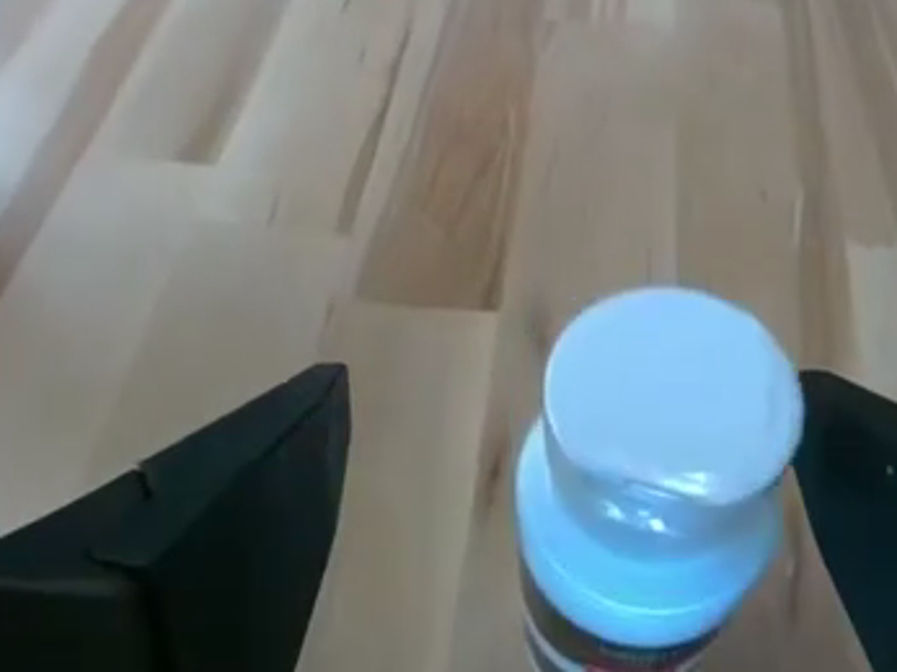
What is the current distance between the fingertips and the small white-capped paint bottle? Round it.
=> 1 in.
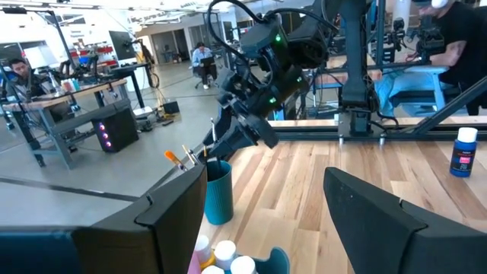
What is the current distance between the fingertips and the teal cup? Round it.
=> 15 in.
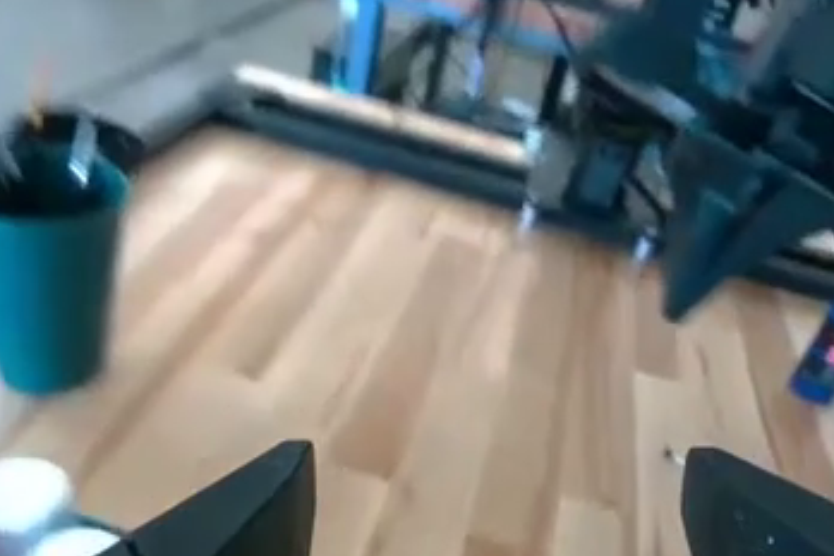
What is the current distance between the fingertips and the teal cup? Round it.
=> 12 in.
